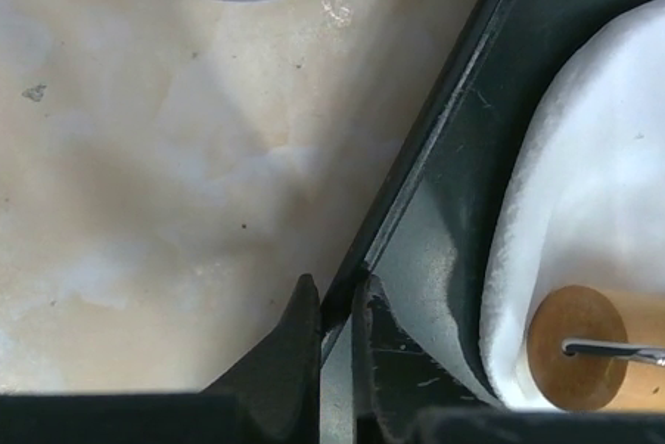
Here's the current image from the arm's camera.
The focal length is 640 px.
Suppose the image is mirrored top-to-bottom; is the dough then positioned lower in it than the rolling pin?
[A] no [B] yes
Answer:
[B] yes
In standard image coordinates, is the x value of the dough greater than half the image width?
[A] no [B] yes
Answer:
[B] yes
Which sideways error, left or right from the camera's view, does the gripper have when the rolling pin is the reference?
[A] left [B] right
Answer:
[A] left
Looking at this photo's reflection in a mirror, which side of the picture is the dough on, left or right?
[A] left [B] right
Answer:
[A] left
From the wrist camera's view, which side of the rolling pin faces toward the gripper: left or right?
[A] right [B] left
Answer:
[B] left
